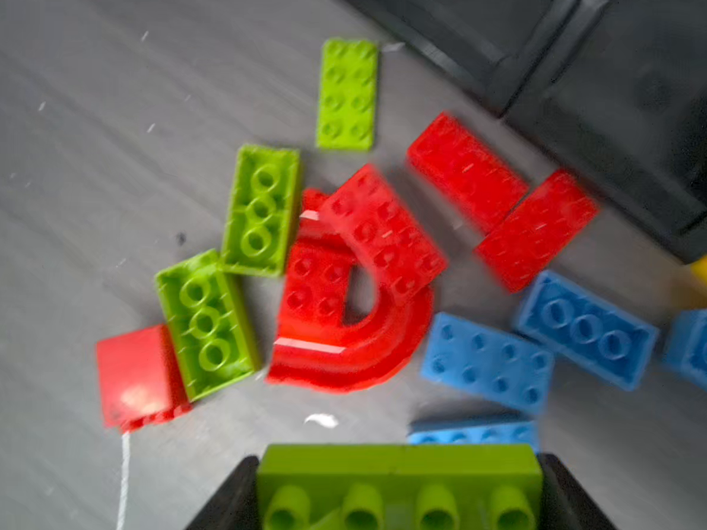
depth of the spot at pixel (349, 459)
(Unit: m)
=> 0.084 metres
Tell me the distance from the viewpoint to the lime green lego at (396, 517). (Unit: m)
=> 0.082 metres
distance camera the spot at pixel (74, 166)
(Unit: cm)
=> 26.1 centimetres
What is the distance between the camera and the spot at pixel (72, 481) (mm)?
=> 238 millimetres
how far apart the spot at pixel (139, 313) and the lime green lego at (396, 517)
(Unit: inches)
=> 8.2 inches
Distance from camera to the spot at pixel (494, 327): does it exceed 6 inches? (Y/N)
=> Y
